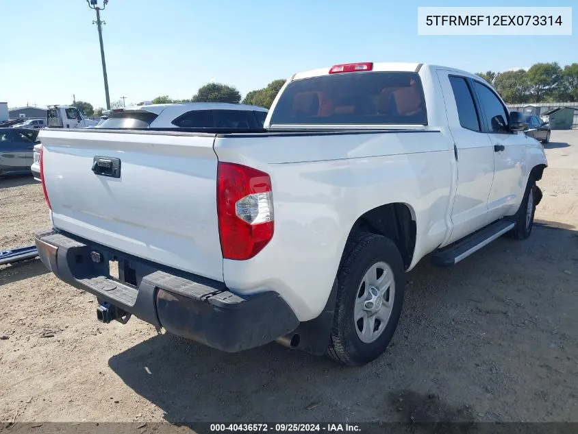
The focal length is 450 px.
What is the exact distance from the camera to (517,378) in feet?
9.60

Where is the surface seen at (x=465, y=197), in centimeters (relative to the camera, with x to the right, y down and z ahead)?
(153, -17, 388)

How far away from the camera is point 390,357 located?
10.5 ft

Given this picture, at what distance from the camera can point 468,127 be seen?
4.02 m

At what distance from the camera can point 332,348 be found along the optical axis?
2.81 metres

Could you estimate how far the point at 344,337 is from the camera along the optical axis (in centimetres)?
275

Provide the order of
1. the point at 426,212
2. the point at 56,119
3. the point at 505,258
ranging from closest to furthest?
the point at 426,212
the point at 505,258
the point at 56,119

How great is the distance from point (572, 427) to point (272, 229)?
79.1 inches

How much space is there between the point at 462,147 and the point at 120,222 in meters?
2.73

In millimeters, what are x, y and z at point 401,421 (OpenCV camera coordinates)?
(643, 1165, 2555)

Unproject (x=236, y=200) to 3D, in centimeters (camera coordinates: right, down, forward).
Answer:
(-24, -8, 206)

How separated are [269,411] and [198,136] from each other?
166cm

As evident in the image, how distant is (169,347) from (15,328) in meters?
1.41

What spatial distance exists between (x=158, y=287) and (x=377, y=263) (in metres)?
1.42

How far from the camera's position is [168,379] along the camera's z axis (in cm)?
299

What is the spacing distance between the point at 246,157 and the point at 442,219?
7.00 ft

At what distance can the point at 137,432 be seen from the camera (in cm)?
250

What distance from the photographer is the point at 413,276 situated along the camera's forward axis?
15.6ft

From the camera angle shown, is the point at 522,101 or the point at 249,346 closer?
the point at 249,346

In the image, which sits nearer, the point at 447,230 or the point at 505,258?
the point at 447,230

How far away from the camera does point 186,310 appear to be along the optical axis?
7.07 feet

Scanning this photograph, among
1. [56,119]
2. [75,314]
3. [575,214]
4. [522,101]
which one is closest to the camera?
[75,314]

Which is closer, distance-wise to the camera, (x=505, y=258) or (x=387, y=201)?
(x=387, y=201)
